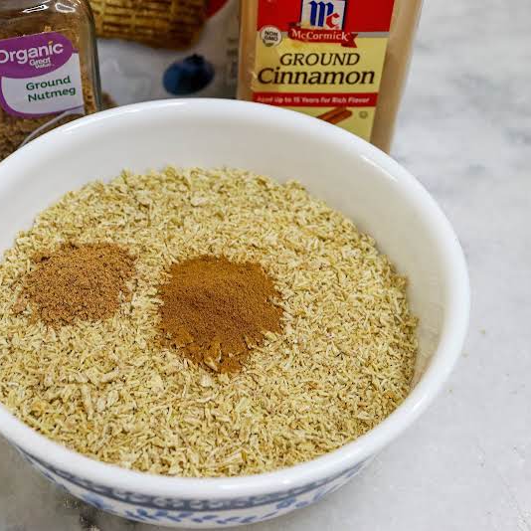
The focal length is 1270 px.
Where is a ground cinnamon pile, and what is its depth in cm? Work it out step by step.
Location: (218, 310)
Edge pixels: (162, 304), (280, 317)
Size in pixels = sqrt((280 - 162)^2 + (317 - 304)^2) = 119 px
Real size: about 4.3 cm
Depth = focal length * real size / size in pixels = 1270 * 4.3 / 119 = 45.9 cm
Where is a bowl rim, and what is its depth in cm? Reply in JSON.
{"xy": [198, 484], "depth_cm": 38.3}
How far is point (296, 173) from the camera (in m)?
0.508
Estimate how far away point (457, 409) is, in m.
0.474
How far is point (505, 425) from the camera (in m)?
0.469
